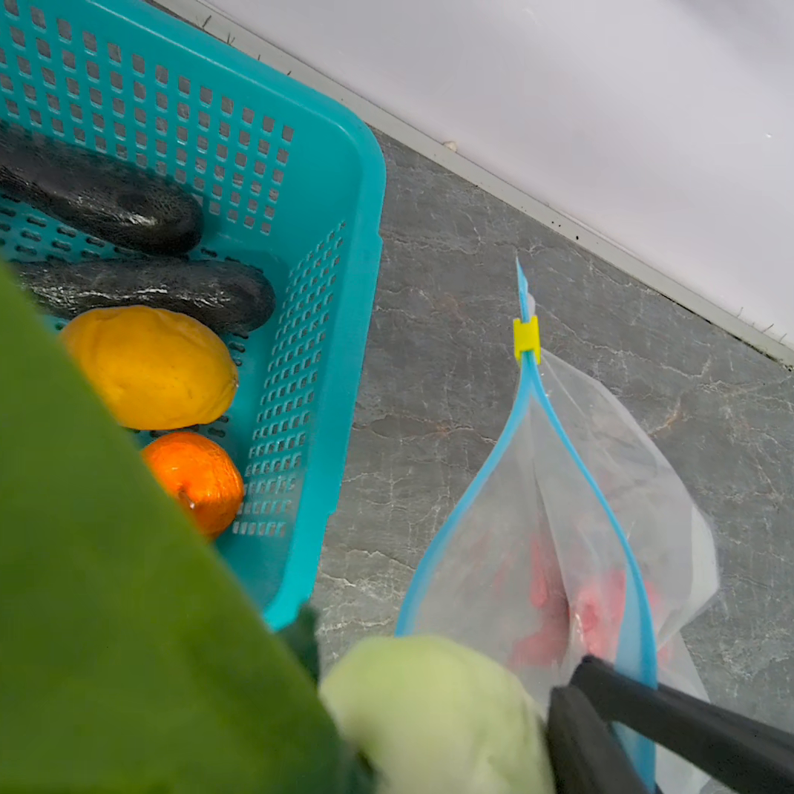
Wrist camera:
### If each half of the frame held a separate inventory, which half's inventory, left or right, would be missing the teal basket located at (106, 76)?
right

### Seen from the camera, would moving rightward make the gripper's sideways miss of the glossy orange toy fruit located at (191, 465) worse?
yes

